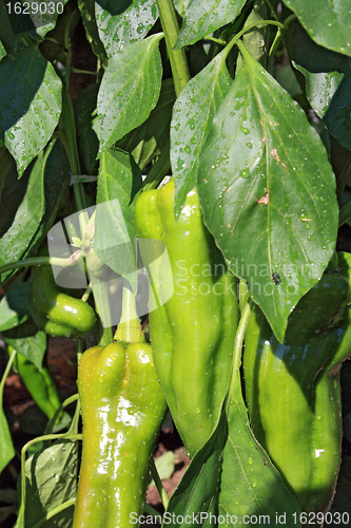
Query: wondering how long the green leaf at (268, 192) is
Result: about 12.8 cm
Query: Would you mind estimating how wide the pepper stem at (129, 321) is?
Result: about 1.2 cm
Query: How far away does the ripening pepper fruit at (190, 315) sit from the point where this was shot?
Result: about 39.7 cm
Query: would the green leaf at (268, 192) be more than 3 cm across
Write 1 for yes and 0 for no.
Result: 1
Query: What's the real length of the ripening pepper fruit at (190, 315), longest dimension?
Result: about 13.0 cm
